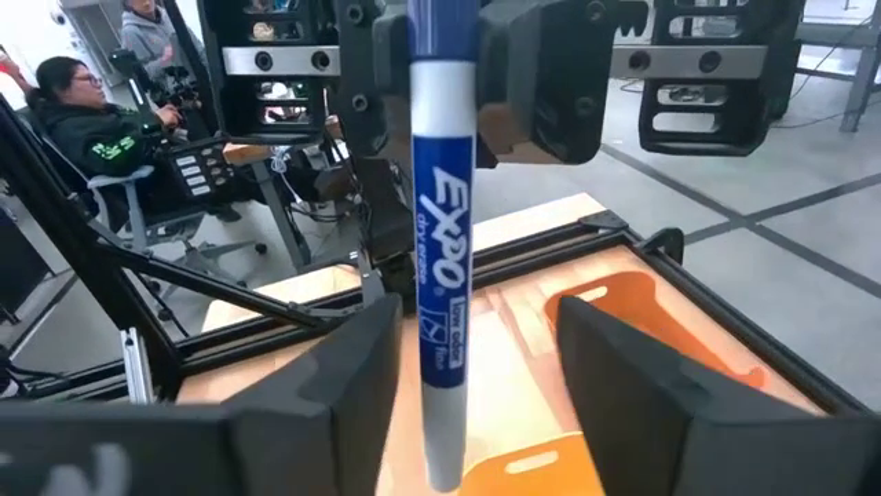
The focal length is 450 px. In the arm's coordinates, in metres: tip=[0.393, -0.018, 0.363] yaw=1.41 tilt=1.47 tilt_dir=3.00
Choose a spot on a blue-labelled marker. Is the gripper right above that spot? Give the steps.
Blue-labelled marker: pixel (441, 248)
Spot straight below the gripper: (481, 321)
Gap right in the picture ≈ -0.005 m
Gap up in the picture ≈ -0.006 m, after correcting for the viewing angle (in raw pixels, the point is above the landing spot)
Picture right, in the arm's axes = (cos(yaw), sin(yaw)) = (cos(1.41), sin(1.41)) = (0.160, 0.987)
Picture up, in the arm's axes = (-sin(yaw), cos(yaw)) = (-0.987, 0.160)
Move = gap right * picture right + gap up * picture up = -0.005 * (0.160, 0.987) + (-0.006) * (-0.987, 0.160) = (0.005, -0.006) m
Target = tip + move = (0.393, -0.018) + (0.005, -0.006) = (0.398, -0.024) m
Distance to move = sqrt(0.005^2 + (-0.006)^2) = 0.008 m
Lined up (within 0.02 m)? 0.008 < 0.02, so yes
